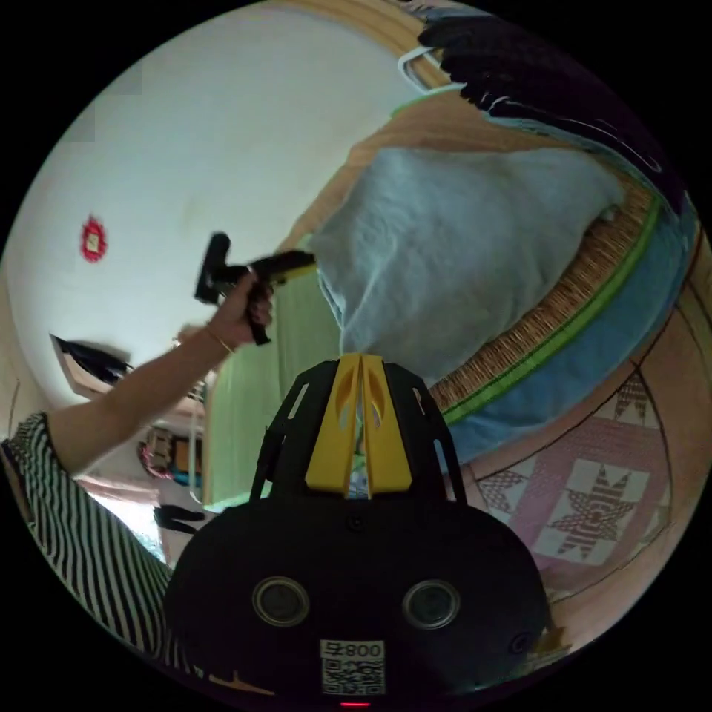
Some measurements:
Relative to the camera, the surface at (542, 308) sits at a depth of 192 mm.
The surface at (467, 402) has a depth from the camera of 246 mm.
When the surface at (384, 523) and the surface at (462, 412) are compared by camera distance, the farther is the surface at (462, 412).
